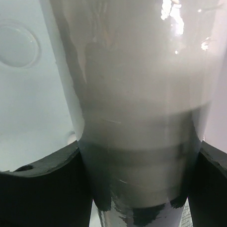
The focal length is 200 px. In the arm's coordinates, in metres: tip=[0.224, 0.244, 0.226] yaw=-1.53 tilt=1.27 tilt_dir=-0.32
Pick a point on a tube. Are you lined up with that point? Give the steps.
Tube: at (139, 78)
Where the gripper would land, going straight down: (33, 141)
Offset right in the picture: about -0.069 m (measured parallel to the ground, though from here the point appears right of the landing spot)
Offset up in the picture: about 0.007 m
Picture right, in the arm's axes = (cos(yaw), sin(yaw)) = (cos(-1.53), sin(-1.53)) = (0.041, -0.999)
Picture up, in the arm's axes = (-sin(yaw), cos(yaw)) = (0.999, 0.041)
Move = offset right * picture right + offset up * picture up = -0.069 * (0.041, -0.999) + 0.007 * (0.999, 0.041) = (0.004, 0.069) m
New position = tip + move = (0.224, 0.244) + (0.004, 0.069) = (0.228, 0.313) m
Distance to move = sqrt(0.004^2 + 0.069^2) = 0.069 m
Lined up (within 0.02 m)? 0.069 >= 0.02, so no
